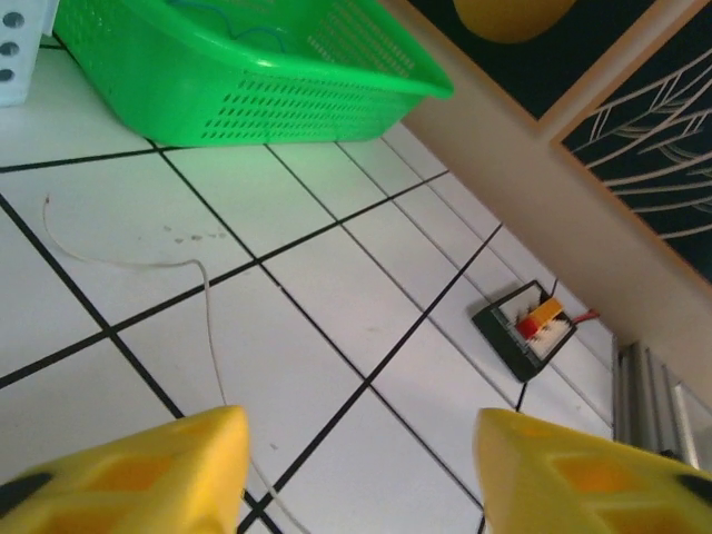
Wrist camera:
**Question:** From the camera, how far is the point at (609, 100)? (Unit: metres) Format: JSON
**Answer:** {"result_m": 0.544}

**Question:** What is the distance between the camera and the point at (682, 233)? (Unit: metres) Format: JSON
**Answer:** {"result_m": 0.548}

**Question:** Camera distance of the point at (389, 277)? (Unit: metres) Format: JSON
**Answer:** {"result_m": 0.348}

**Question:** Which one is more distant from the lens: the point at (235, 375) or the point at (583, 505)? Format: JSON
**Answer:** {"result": "point at (235, 375)"}

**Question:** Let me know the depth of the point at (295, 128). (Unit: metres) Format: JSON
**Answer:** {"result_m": 0.358}

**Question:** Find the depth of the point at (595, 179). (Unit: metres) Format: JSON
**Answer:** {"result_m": 0.576}

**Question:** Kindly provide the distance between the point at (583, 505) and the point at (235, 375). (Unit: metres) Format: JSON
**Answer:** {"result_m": 0.182}

